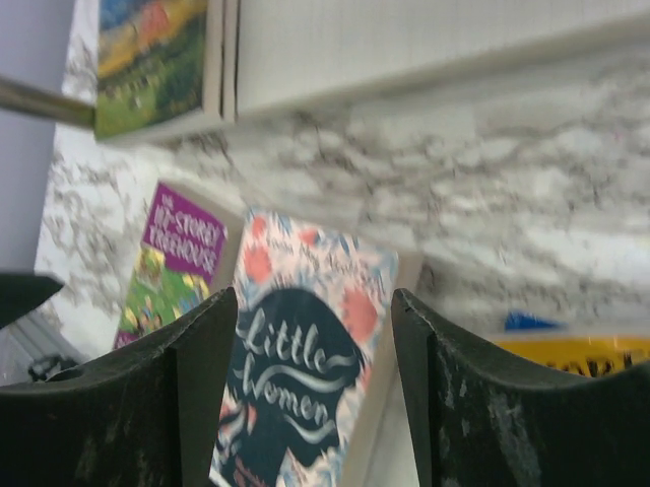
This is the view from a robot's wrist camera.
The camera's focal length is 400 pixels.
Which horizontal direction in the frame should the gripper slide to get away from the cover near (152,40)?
right
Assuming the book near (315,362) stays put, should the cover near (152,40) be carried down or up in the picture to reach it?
down
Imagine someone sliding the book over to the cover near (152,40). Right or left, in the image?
left
